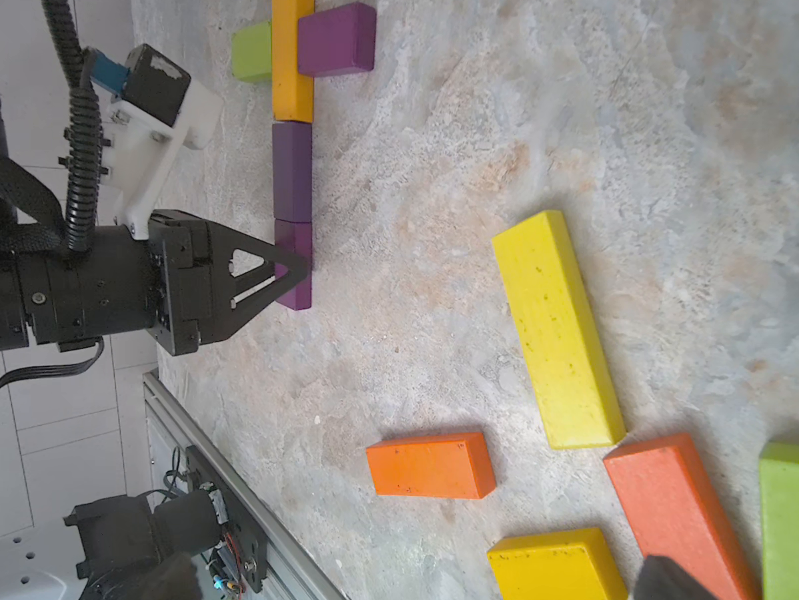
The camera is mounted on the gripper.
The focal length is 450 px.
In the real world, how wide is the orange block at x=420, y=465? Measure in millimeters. Around 33 mm.
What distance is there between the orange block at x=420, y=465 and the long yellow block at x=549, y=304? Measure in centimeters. Around 12.2 cm.
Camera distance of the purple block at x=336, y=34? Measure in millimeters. Around 258 mm.
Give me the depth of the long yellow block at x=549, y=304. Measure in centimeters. Around 18.5 cm.
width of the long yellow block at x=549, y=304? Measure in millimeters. Around 31 mm.
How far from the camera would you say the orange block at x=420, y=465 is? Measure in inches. Around 10.1 in.
